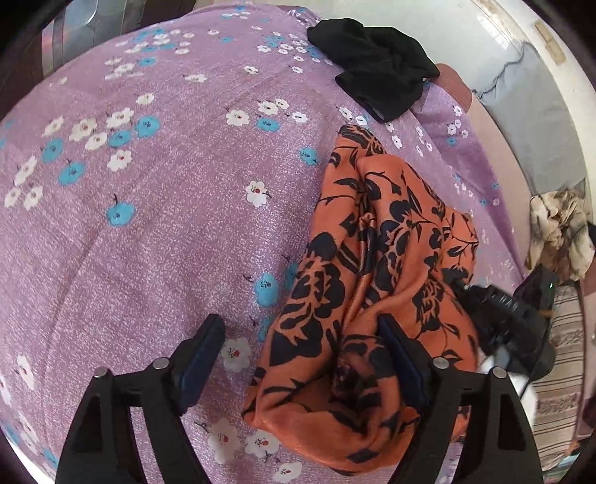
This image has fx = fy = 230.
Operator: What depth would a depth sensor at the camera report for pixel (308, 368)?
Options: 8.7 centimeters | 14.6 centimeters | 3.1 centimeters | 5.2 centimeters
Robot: 8.7 centimeters
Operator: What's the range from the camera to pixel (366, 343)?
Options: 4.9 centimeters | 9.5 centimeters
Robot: 9.5 centimeters
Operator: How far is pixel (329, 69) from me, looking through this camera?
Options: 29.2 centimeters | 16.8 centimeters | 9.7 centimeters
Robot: 29.2 centimeters
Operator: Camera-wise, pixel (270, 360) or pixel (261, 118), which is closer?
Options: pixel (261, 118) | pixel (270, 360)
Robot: pixel (270, 360)
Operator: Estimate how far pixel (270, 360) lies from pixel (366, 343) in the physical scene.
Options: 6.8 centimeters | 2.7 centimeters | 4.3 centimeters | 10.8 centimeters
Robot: 4.3 centimeters
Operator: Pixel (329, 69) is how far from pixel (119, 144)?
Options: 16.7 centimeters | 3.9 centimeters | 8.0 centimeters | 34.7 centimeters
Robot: 34.7 centimeters
